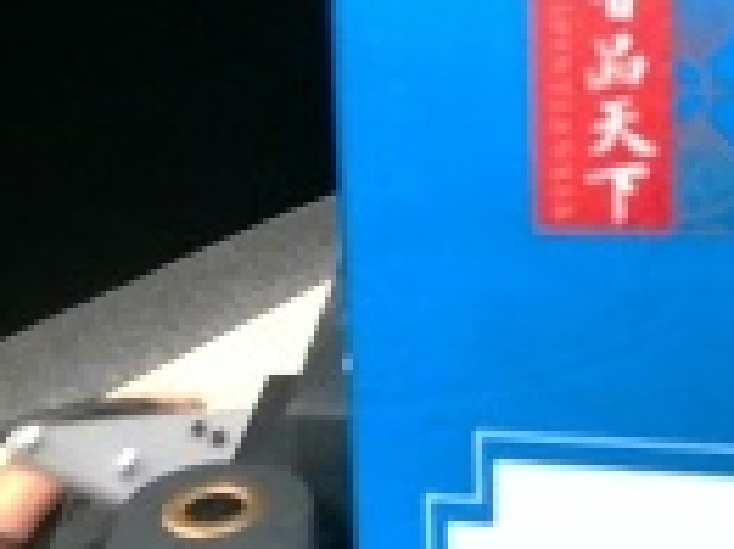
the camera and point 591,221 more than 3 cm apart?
Yes
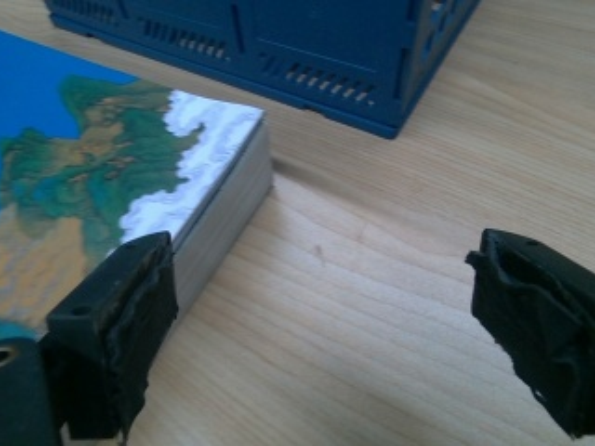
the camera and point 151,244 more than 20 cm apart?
No
